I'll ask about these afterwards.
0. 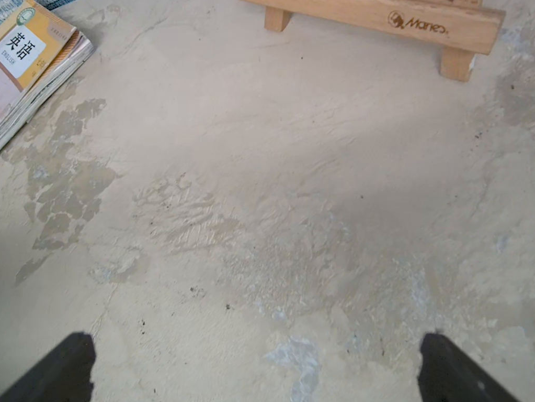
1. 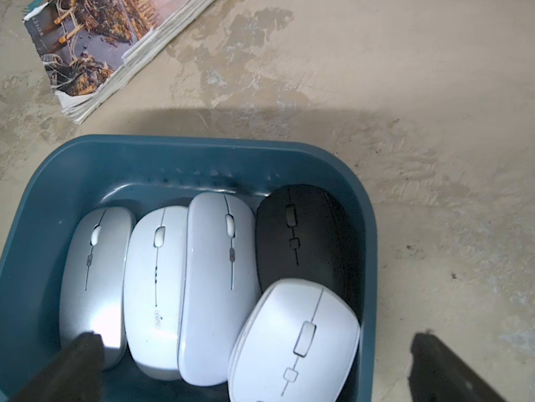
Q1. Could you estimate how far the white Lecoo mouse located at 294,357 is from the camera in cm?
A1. about 19.2cm

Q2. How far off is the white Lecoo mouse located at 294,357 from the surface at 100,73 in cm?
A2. about 29.9cm

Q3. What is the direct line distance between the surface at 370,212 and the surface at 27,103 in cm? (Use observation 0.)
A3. about 35.7cm

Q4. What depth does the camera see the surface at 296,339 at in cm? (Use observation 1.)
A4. about 19.1cm

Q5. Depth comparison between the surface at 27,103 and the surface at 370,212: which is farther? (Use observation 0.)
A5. the surface at 27,103

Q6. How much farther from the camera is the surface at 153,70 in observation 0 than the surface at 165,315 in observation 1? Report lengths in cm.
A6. 10.2cm

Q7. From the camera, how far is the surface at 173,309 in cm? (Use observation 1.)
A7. about 24.4cm

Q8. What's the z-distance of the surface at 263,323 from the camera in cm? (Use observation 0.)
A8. about 23.5cm

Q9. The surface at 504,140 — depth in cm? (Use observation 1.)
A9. about 24.4cm

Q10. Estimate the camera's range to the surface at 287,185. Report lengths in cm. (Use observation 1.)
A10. about 25.9cm

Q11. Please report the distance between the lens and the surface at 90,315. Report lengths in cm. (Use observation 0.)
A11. about 27.1cm

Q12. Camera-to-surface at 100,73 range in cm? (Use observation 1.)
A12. about 33.4cm

